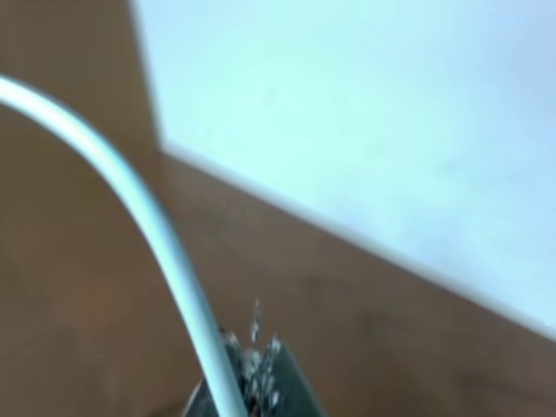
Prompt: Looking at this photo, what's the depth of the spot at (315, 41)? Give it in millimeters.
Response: 577 millimetres

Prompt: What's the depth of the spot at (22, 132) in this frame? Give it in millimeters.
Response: 814 millimetres

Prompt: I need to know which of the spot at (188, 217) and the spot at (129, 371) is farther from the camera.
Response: the spot at (188, 217)

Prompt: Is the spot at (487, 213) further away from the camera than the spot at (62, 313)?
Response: no

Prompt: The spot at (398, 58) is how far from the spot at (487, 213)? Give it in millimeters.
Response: 175 millimetres

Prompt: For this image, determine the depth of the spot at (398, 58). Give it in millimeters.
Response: 505 millimetres

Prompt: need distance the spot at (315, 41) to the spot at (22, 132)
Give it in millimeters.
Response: 532 millimetres

